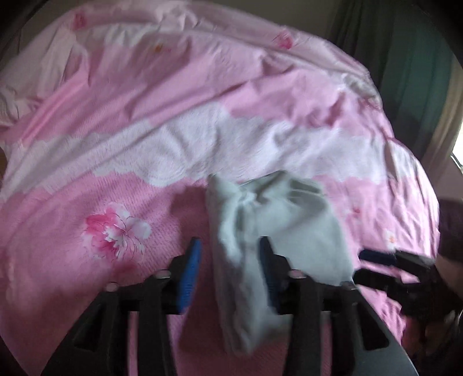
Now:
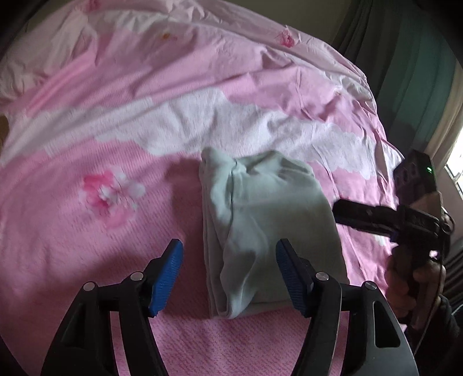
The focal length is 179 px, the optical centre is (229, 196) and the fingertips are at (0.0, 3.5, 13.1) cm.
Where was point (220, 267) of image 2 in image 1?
[232, 309]
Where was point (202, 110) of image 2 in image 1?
[203, 130]
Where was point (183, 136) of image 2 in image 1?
[185, 161]
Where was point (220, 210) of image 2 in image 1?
[230, 250]
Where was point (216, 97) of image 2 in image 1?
[217, 113]
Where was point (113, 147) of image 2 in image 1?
[113, 182]
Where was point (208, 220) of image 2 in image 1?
[219, 260]
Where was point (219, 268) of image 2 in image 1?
[232, 310]
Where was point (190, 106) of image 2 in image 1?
[190, 127]
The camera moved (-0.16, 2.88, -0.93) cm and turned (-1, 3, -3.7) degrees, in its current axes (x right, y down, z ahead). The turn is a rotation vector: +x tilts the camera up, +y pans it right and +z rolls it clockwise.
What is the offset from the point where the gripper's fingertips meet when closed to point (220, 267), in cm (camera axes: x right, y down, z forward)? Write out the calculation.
Same point in image 1: (232, 309)
Lens distortion: too large to triangulate
Estimated depth ≈ 12.4 cm
Right of the camera ≈ -0.6 cm
Down from the camera ≈ 5.2 cm
From the fingertips = (right, down, depth) - fingertips = (-0.6, 5.2, 12.4) - (0.0, 3.5, 13.1) = (-0.6, 1.7, -0.7) cm
Would the fingertips close on that exact spot? maybe
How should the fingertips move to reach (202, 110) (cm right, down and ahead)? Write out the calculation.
Same point in image 1: (203, 130)
Lens distortion: too large to triangulate
Estimated depth ≈ 24.3 cm
Right of the camera ≈ -4.0 cm
Down from the camera ≈ -12.8 cm
From the fingertips = (right, down, depth) - fingertips = (-4.0, -12.8, 24.3) - (0.0, 3.5, 13.1) = (-4.0, -16.3, 11.2) cm
Would the fingertips close on that exact spot? no
